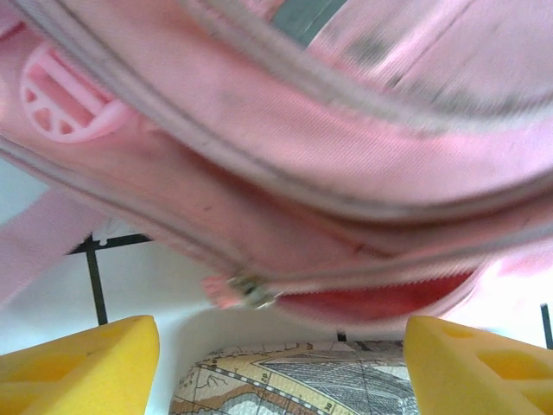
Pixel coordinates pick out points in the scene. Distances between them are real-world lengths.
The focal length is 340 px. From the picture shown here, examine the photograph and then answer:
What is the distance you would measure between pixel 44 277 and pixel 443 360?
148 mm

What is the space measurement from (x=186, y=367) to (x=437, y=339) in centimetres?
10.8

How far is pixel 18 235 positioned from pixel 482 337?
166 millimetres

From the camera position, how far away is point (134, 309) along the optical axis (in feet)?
0.470

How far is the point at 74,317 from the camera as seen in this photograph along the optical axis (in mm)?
141

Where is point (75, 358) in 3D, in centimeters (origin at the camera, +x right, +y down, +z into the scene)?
(-4.2, 3.1, 7.1)

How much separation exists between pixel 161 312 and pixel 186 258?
0.025 metres

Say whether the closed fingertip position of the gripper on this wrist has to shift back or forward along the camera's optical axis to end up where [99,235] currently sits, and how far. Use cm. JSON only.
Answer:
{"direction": "forward", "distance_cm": 4.8}

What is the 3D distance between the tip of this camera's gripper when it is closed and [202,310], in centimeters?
6.2

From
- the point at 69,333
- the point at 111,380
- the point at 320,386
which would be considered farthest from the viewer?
the point at 69,333

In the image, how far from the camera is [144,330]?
3.38 inches

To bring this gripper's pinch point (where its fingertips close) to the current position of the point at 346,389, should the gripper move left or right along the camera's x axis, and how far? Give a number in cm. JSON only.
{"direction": "right", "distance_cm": 2.3}

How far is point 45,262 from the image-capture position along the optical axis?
0.459 feet

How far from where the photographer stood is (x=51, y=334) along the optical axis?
0.140 metres

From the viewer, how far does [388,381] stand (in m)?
0.118

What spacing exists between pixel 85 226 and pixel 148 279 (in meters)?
0.034

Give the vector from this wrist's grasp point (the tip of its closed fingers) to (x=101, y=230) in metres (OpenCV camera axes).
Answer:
(-0.074, -0.025, 0.048)

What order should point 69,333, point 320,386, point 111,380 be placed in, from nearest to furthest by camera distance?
point 111,380
point 320,386
point 69,333

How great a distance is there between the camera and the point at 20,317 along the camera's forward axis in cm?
13.9

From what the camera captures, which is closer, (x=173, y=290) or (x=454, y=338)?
(x=454, y=338)

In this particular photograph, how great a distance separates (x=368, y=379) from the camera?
4.66 inches

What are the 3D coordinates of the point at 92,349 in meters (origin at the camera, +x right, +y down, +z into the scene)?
(-0.039, 0.030, 0.072)

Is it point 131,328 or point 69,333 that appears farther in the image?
point 69,333

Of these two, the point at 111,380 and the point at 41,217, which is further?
the point at 41,217

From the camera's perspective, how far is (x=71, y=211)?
0.141m

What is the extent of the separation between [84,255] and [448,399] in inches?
5.40

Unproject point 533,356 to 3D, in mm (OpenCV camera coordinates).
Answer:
(53, 30, 69)
